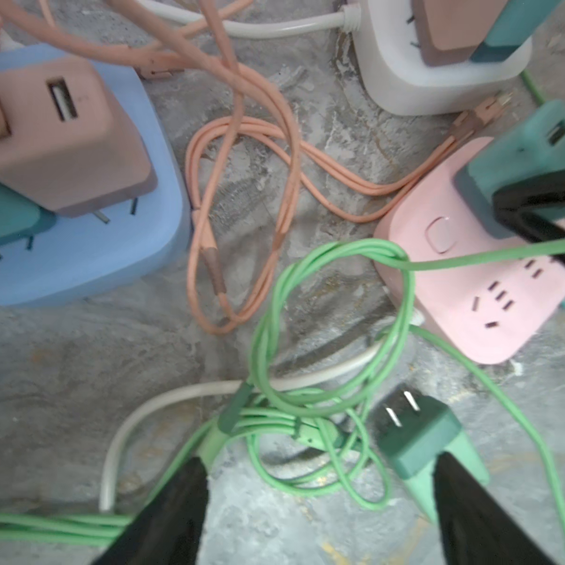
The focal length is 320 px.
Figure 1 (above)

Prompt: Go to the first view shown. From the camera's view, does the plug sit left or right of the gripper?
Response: right

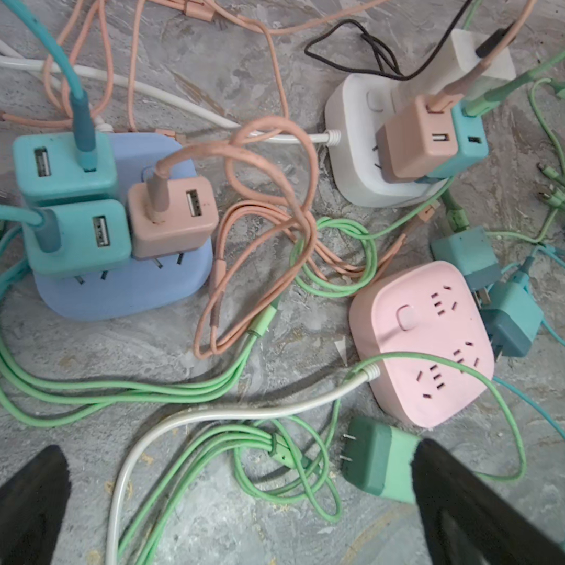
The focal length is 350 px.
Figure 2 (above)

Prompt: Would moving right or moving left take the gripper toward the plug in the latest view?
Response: left

